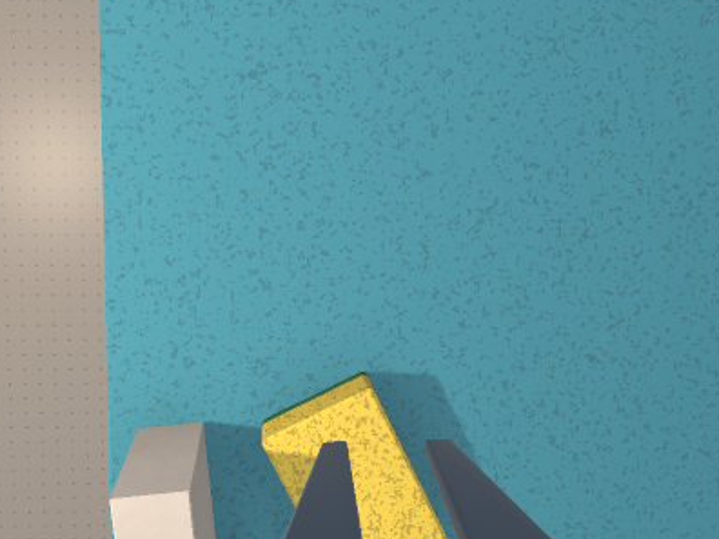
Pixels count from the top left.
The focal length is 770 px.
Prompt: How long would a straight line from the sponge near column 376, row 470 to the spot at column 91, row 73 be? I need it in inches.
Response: That's roughly 31.0 in.

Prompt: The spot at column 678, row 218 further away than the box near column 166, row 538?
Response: Yes

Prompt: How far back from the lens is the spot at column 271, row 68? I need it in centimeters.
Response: It's roughly 43.9 cm from the lens.

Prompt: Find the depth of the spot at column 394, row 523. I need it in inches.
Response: About 18.4 in from the camera.

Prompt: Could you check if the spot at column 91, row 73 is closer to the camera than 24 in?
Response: No

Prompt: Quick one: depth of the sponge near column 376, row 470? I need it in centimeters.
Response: I'd say 45.9 cm.

